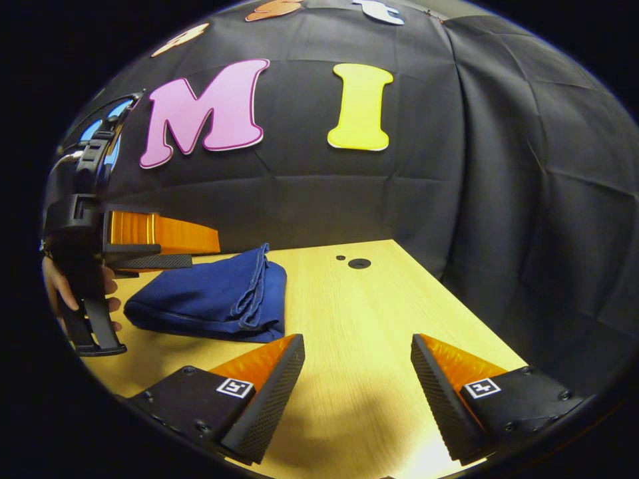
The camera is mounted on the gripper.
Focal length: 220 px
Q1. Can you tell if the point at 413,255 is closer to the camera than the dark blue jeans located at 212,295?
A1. No

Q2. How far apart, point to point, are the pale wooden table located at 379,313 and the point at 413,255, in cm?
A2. 39.2 centimeters

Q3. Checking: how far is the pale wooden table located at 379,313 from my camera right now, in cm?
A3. 30.9 centimeters

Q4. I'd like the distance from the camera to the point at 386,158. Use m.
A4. 0.492 meters

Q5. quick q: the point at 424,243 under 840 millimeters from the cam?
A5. Yes

